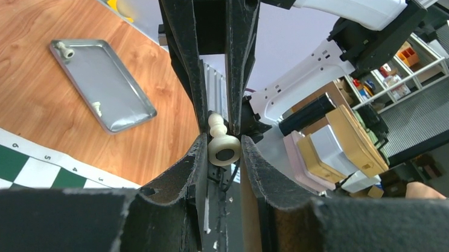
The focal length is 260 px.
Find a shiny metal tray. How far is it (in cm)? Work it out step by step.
Location: (122, 108)
Edge pixels: (75, 39), (133, 125)
Size in the image = √((133 − 75)² + (125 − 39)²) = 104 px
True size ≈ 19.7 cm
Depth = focal length × true size ÷ size in the image = 260 × 19.7 ÷ 104 = 49.2 cm
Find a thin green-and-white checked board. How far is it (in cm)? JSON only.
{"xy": [10, 164], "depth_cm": 30.3}
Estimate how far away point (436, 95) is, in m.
3.874
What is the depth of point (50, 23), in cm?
46.3
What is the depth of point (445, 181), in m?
3.629
